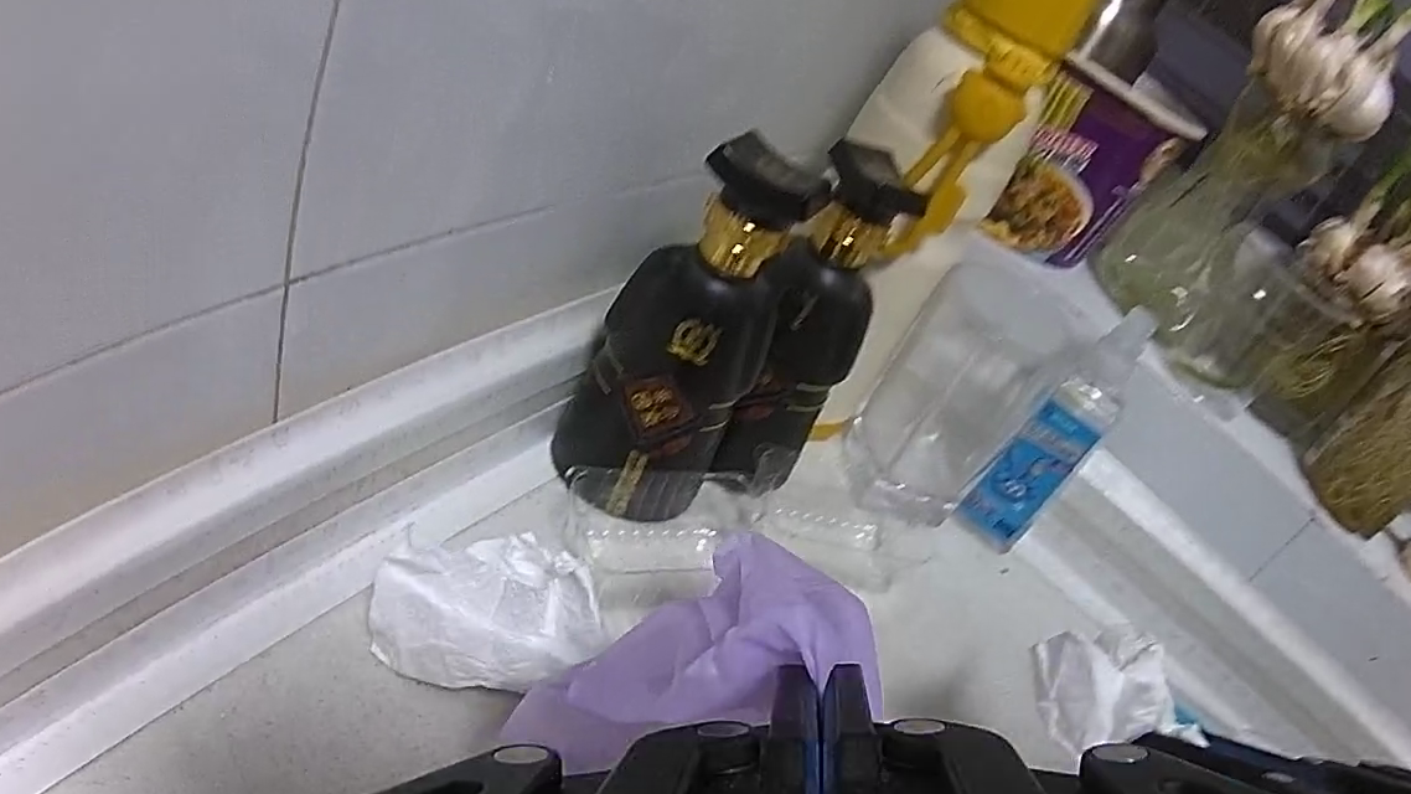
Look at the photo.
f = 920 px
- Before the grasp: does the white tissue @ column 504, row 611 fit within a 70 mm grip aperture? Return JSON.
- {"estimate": true}
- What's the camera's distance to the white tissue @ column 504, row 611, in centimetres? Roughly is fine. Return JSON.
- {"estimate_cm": 25}
